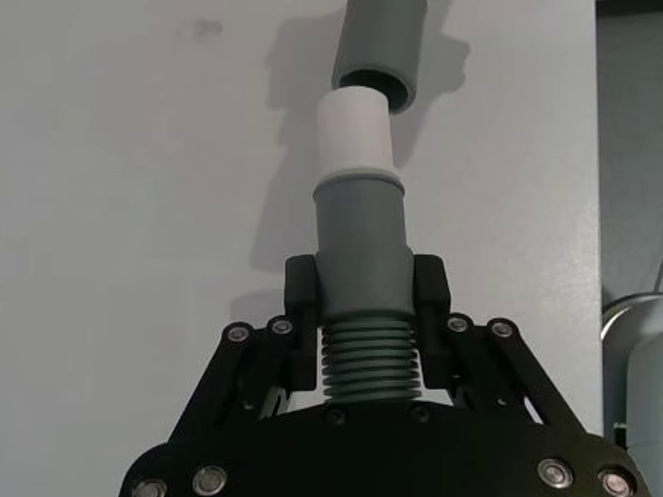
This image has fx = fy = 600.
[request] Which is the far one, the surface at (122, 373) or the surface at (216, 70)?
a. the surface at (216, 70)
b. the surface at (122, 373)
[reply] a
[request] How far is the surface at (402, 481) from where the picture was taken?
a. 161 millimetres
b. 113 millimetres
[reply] b
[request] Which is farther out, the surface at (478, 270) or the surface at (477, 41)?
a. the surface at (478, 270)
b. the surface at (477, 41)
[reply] b
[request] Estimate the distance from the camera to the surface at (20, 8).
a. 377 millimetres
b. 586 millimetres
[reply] a
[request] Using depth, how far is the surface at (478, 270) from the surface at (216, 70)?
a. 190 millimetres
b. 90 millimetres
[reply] a
